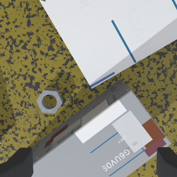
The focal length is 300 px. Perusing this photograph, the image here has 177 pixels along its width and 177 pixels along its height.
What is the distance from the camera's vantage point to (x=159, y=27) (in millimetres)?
239

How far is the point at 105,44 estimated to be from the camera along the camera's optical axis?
9.46 inches

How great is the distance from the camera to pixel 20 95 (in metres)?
0.260

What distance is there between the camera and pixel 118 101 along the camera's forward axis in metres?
0.200

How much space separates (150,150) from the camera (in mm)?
206

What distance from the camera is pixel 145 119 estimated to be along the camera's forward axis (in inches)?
7.97

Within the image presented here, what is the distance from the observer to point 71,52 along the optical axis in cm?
24.1

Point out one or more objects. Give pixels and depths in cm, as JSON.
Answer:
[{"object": "nut", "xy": [47, 108], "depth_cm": 25.4}, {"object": "box", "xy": [100, 140], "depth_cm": 20.4}]

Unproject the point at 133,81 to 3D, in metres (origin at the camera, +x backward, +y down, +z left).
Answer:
(-0.260, -0.007, -0.040)

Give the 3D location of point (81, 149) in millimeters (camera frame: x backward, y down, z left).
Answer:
(-205, 42, 4)

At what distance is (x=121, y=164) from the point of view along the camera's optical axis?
0.207m
